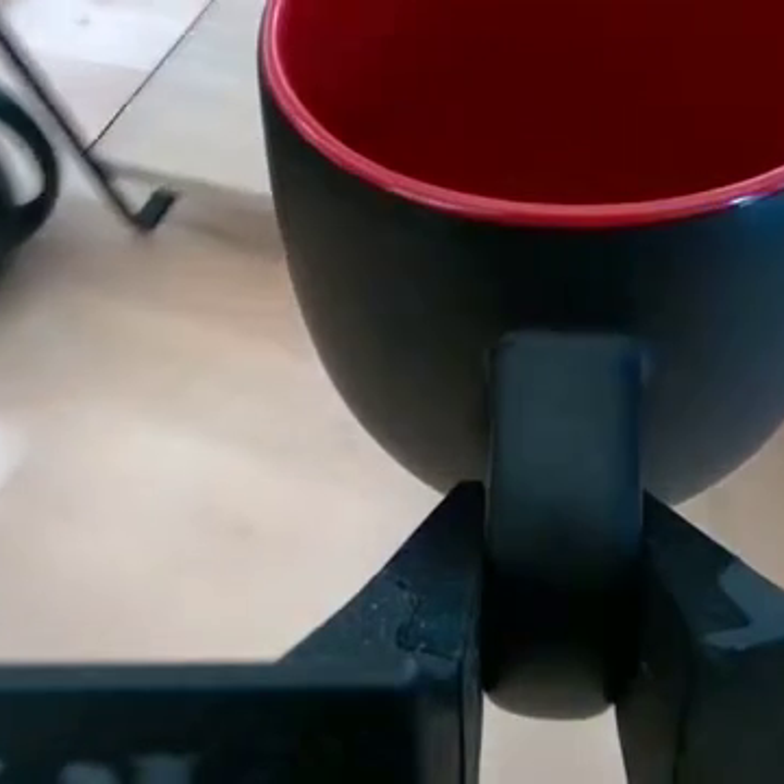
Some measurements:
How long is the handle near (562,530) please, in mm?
46 millimetres
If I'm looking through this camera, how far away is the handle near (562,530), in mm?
79 millimetres
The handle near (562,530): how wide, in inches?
0.7 inches
